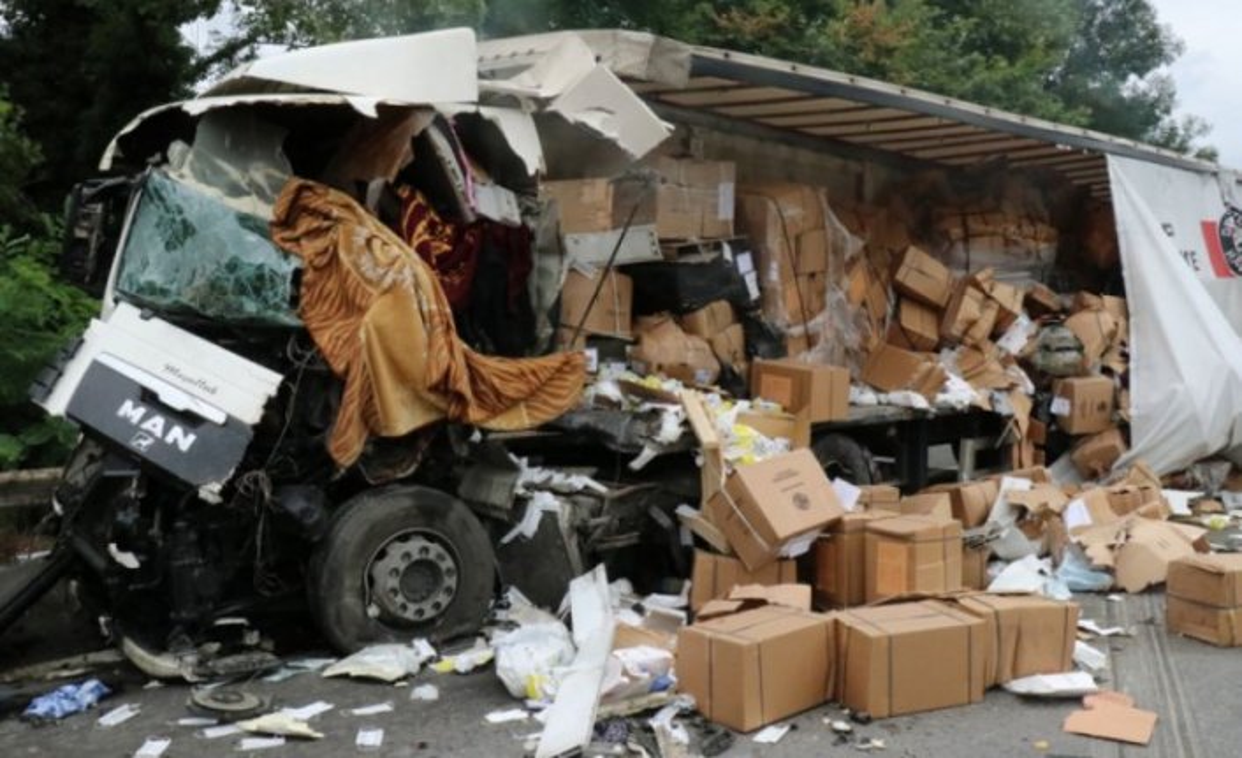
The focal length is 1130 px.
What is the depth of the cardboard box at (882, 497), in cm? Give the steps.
Edges: (859, 496), (900, 498)
True size ~ 25.9 cm
Size in the image = sqrt((900 - 859)**2 + (498 - 496)**2) = 41 px
Depth = focal length * true size / size in the image = 1130 * 25.9 / 41 = 713.8 cm
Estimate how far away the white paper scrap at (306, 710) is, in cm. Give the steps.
Edges: (289, 715), (334, 704)
True size ~ 18.7 cm
Size in the image = sqrt((334 - 289)**2 + (715 - 704)**2) = 46 px
Depth = focal length * true size / size in the image = 1130 * 18.7 / 46 = 459.4 cm
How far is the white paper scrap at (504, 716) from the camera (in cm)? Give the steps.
Edges: (484, 718), (529, 714)
True size ~ 18.5 cm
Size in the image = sqrt((529 - 484)**2 + (718 - 714)**2) = 45 px
Depth = focal length * true size / size in the image = 1130 * 18.5 / 45 = 464.6 cm
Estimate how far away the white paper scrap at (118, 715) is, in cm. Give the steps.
Edges: (98, 725), (139, 705)
True size ~ 18.4 cm
Size in the image = sqrt((139 - 98)**2 + (725 - 705)**2) = 46 px
Depth = focal length * true size / size in the image = 1130 * 18.4 / 46 = 452.0 cm
